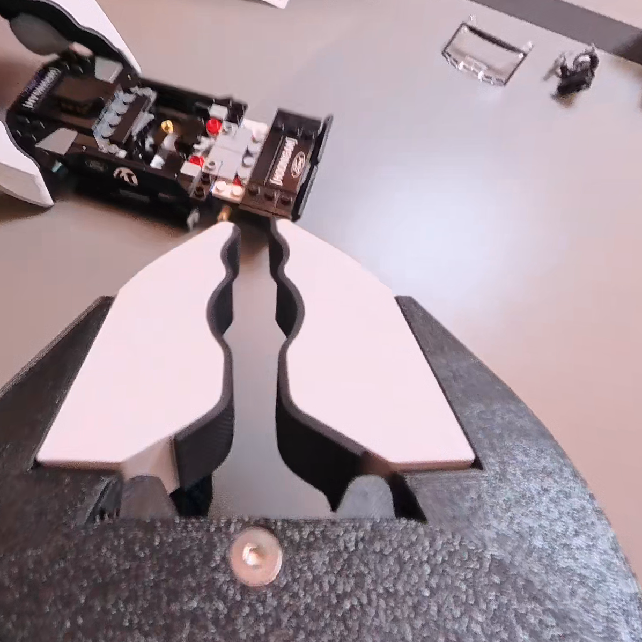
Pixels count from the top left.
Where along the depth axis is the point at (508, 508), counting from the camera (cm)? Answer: Roughly 6.7 cm from the viewpoint.
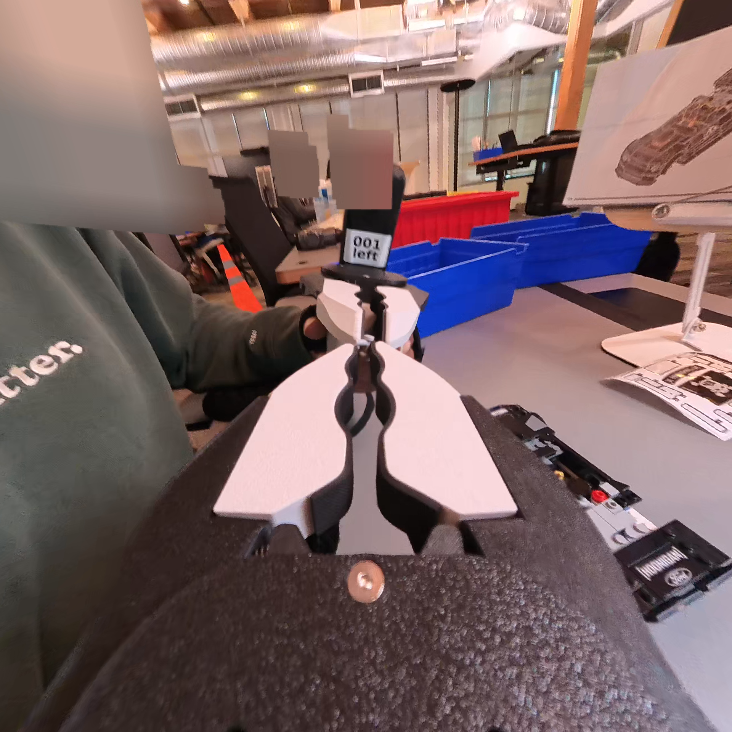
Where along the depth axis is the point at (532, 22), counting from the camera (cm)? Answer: Roughly 391.5 cm from the viewpoint.
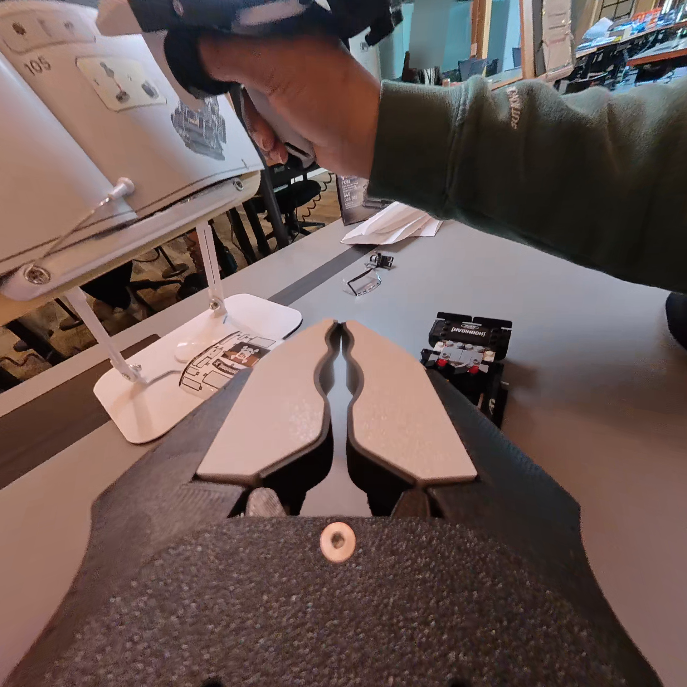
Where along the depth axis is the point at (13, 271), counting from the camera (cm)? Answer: Roughly 17.0 cm from the viewpoint.
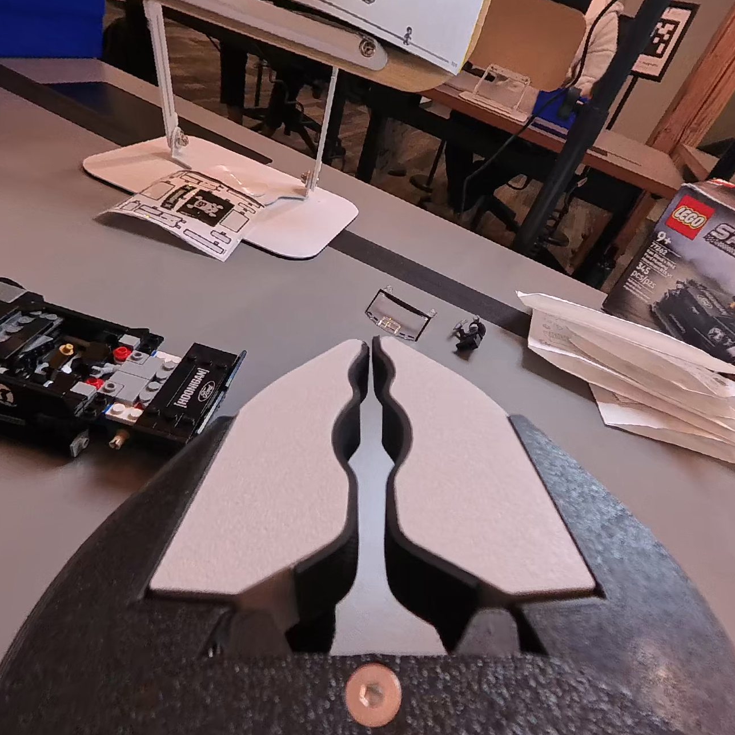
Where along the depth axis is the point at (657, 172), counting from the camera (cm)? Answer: Roughly 145.4 cm from the viewpoint.
